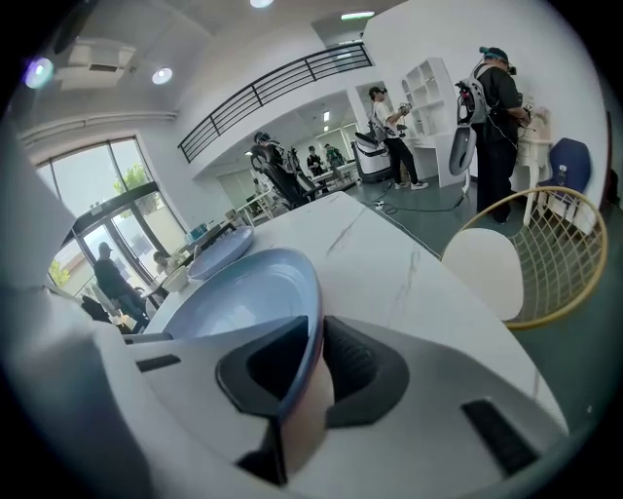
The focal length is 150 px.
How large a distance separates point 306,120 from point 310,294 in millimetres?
5550

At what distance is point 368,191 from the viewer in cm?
266.3

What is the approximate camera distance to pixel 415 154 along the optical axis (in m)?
1.965

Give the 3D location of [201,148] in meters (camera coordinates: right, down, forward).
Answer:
(-3.587, -3.044, 3.371)

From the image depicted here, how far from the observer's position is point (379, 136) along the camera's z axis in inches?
71.63

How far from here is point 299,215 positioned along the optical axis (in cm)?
46.2

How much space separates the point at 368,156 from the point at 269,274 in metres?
3.363

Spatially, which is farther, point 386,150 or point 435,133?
point 386,150

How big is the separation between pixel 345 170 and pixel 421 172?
7.034ft

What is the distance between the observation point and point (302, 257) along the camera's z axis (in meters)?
0.144

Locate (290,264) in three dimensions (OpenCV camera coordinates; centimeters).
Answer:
(-2.9, 2.0, 15.7)

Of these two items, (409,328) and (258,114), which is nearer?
(409,328)

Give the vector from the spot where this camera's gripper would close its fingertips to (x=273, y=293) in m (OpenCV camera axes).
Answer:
(-0.041, -0.001, 0.047)

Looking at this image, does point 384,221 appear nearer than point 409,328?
No

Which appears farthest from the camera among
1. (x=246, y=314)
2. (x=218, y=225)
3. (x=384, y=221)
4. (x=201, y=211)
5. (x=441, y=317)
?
(x=201, y=211)

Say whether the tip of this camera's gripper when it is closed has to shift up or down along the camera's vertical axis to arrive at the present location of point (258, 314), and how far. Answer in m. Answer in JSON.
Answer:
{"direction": "down", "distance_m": 0.023}

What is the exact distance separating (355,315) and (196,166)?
5.792 metres

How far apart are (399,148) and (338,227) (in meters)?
2.381

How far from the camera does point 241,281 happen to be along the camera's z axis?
0.180 meters

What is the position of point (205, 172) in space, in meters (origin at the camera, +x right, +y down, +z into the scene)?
(-3.921, -2.619, 4.124)

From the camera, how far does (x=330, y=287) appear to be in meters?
0.178

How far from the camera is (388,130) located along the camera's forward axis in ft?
5.530

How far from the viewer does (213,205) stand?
176.54 inches

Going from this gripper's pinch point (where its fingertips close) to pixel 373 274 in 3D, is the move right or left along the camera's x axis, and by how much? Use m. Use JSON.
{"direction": "right", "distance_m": 0.075}

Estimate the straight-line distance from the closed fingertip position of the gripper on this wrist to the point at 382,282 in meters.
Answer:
0.095

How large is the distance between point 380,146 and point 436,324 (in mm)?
3477

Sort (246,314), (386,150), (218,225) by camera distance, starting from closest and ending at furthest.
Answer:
(246,314)
(218,225)
(386,150)
